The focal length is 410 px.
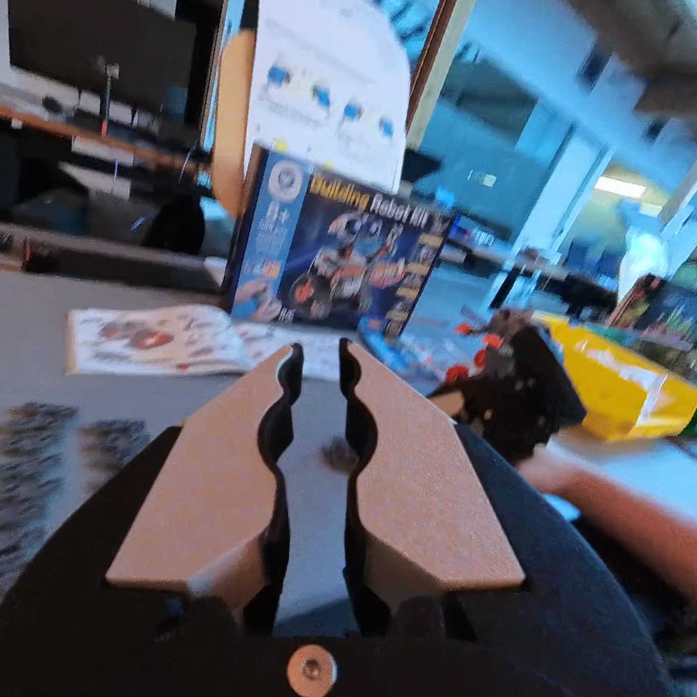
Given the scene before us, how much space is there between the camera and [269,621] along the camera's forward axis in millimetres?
227

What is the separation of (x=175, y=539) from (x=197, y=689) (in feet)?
0.084

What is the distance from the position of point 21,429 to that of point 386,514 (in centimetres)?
31.7

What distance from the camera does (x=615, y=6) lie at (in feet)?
17.197

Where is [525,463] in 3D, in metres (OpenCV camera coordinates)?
(0.166, 0.110, 0.393)

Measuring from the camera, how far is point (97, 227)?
2.893 m

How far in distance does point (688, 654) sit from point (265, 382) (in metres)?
0.525

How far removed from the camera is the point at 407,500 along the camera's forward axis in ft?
0.247

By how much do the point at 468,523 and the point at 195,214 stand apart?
288.8cm

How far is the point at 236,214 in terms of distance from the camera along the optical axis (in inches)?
23.52

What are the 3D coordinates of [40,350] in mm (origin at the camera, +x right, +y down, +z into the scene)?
(-289, 3, 373)

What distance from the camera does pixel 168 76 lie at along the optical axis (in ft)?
5.101

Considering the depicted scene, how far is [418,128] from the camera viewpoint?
3.512 m

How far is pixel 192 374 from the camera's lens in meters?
0.426

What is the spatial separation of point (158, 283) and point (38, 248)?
15.2 cm

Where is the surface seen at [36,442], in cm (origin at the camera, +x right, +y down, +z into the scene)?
(-21.8, 6.6, 27.2)

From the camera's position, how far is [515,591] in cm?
6.1
